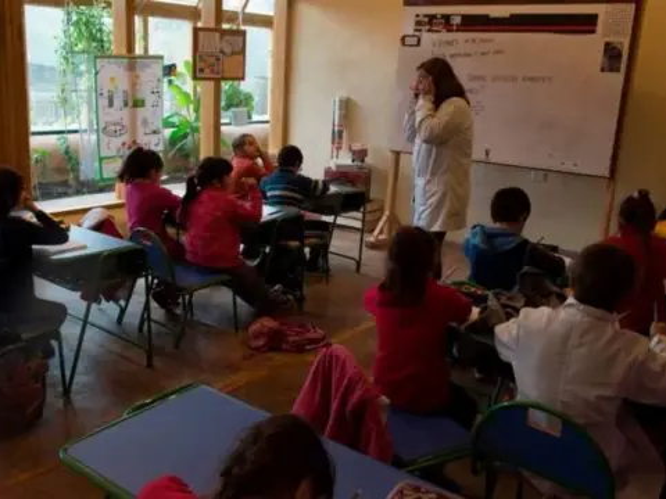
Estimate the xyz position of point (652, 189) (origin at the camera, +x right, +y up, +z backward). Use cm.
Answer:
(230, 43, -539)

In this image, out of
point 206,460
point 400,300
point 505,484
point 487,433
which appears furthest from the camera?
point 505,484

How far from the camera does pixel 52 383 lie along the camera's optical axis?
3357 millimetres

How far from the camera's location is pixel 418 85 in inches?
161

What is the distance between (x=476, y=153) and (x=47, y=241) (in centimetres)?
359

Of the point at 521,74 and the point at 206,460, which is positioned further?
the point at 521,74

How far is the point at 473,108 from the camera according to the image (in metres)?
5.70

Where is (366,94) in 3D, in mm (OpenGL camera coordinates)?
(304, 1386, -6630)

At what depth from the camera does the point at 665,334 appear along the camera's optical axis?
6.97 feet

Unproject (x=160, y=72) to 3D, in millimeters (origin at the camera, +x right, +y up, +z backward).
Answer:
(-1329, 1361, -5640)

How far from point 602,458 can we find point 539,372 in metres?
0.28

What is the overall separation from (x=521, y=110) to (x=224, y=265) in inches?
105

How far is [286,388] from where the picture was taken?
3.44 metres

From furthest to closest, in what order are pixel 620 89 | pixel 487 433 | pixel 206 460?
pixel 620 89, pixel 487 433, pixel 206 460

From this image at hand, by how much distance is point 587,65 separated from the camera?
502cm

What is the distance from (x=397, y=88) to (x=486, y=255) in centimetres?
310

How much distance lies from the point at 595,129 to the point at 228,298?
2716 mm

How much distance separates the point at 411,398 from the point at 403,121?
3899mm

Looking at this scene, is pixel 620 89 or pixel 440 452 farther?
pixel 620 89

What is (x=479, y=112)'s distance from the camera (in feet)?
18.5

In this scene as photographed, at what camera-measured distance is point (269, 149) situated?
7347mm

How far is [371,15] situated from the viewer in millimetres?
6487
